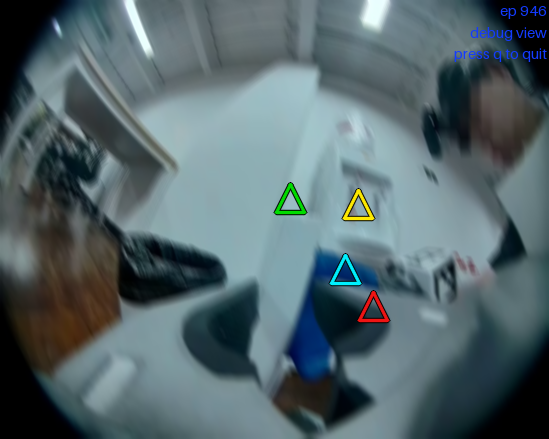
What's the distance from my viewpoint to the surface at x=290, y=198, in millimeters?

703 millimeters

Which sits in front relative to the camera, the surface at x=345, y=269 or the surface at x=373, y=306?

the surface at x=373, y=306

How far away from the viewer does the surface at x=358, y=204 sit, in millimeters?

422 millimeters

